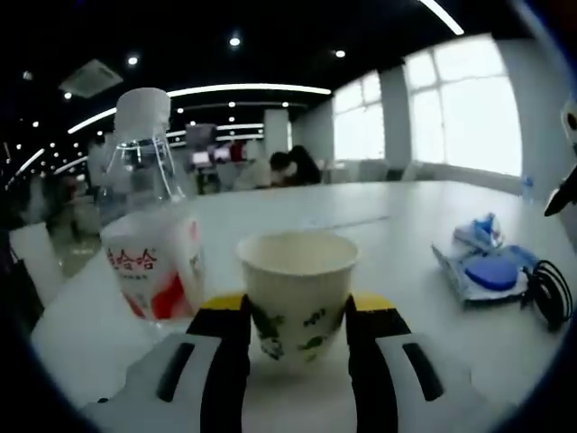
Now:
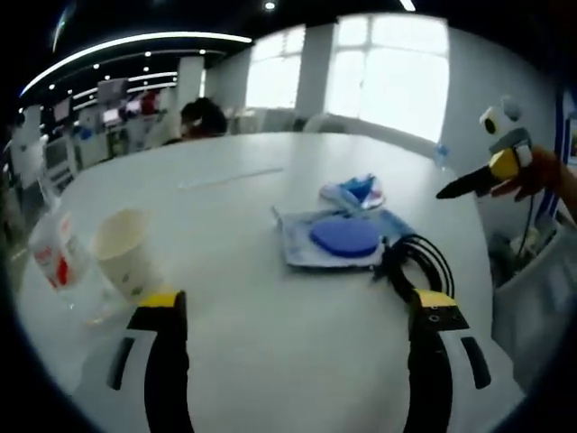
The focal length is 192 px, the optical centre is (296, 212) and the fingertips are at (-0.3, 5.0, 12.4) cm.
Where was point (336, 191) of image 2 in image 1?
[470, 231]
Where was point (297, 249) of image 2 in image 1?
[466, 285]
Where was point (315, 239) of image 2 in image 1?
[472, 276]
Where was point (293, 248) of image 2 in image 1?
[464, 285]
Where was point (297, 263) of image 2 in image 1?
[472, 298]
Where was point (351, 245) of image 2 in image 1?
[501, 279]
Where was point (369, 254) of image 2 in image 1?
[513, 286]
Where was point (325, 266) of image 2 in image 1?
[492, 298]
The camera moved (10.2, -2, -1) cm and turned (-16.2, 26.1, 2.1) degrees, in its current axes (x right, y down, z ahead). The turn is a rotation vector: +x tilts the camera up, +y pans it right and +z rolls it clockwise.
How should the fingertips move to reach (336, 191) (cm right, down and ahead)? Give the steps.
In image 1: (470, 231)
Lens distortion: too large to triangulate
Depth ≈ 35.6 cm
Right of the camera ≈ 7.7 cm
Down from the camera ≈ -3.9 cm
Offset = (right, down, depth) − fingertips = (7.7, -3.9, 35.6) − (-0.3, 5.0, 12.4) = (8.0, -8.9, 23.2) cm
Between the fingers? no
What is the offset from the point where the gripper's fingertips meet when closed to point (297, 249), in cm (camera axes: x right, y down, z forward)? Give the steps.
In image 1: (466, 285)
Lens distortion: too large to triangulate
Depth ≈ 22.1 cm
Right of the camera = (x − centre x) × depth / focal length = (297 − 296) × 22.1 / 192 = 0.1 cm
Down from the camera = (y − centre y) × depth / focal length = (249 − 212) × 22.1 / 192 = 4.3 cm
Offset = (right, down, depth) − fingertips = (0.1, 4.3, 22.1) − (-0.3, 5.0, 12.4) = (0.4, -0.7, 9.7) cm
Between the fingers? no
